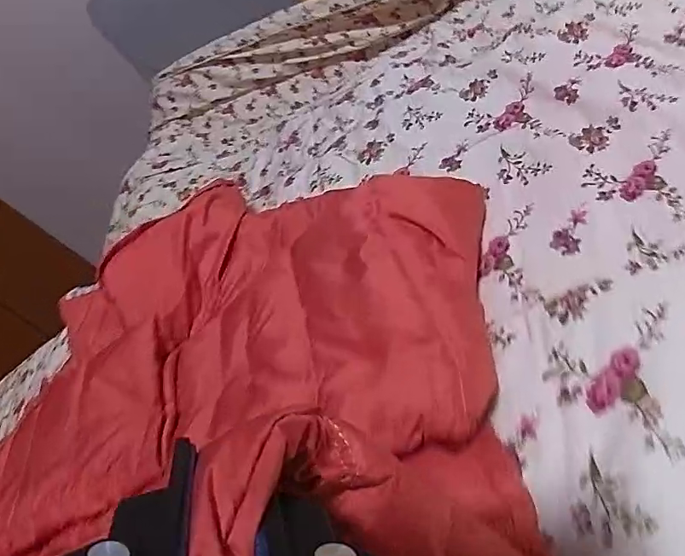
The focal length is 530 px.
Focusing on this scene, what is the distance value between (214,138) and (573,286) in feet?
2.67

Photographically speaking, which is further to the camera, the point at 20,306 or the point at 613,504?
the point at 20,306

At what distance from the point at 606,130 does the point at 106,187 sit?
5.390 ft

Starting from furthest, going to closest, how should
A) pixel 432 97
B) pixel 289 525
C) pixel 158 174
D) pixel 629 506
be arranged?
pixel 158 174, pixel 432 97, pixel 629 506, pixel 289 525

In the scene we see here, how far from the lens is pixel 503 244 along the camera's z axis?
29.6cm

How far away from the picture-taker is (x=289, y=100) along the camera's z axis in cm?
96.8

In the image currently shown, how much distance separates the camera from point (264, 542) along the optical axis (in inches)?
3.15

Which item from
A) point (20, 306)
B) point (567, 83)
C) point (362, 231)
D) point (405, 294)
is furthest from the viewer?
point (20, 306)

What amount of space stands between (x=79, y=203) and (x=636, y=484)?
1831 millimetres

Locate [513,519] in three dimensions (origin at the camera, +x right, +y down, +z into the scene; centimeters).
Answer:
(7.1, 8.9, 18.0)

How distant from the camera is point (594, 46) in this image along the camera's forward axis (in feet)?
1.09

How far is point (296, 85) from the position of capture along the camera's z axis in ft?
3.19

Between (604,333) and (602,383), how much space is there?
25 mm

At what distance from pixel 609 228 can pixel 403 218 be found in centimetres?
11.6

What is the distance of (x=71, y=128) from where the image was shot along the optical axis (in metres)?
1.44

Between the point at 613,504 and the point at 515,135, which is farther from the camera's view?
the point at 515,135

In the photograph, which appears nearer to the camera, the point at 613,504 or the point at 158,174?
the point at 613,504

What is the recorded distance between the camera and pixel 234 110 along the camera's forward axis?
997 millimetres

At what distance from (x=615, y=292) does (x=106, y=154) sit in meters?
1.61

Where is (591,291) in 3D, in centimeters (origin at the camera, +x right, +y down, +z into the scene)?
(12.5, 0.4, 24.0)

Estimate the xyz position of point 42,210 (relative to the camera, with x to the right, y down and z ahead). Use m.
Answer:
(-1.068, -0.268, 1.665)

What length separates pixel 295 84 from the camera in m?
0.97

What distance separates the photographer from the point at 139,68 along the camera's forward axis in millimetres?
1007
